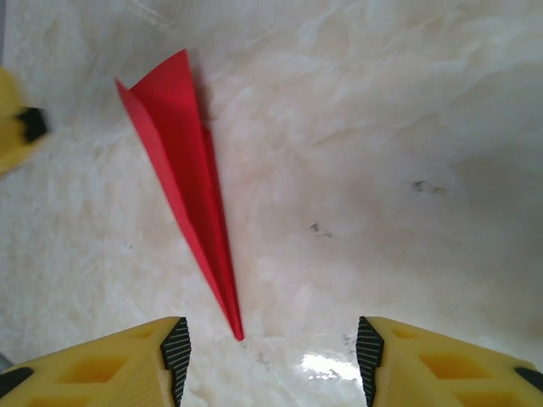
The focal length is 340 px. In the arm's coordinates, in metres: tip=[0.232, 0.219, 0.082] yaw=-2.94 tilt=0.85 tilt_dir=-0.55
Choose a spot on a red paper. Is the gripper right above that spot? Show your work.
Red paper: at (161, 106)
Where the gripper would land: (375, 296)
Offset right in the image: about -0.139 m
Offset up in the image: about 0.116 m
Image right, in the arm's axes = (cos(yaw), sin(yaw)) = (cos(-2.94), sin(-2.94)) = (-0.980, -0.200)
Image up, in the arm's axes = (-sin(yaw), cos(yaw)) = (0.200, -0.980)
Move = offset right * image right + offset up * image up = -0.139 * (-0.980, -0.200) + 0.116 * (0.200, -0.980) = (0.159, -0.086) m
Target = tip + move = (0.232, 0.219) + (0.159, -0.086) = (0.391, 0.133) m
Distance to move = sqrt(0.159^2 + (-0.086)^2) = 0.181 m
Lined up (within 0.02 m)? 0.181 >= 0.02, so no
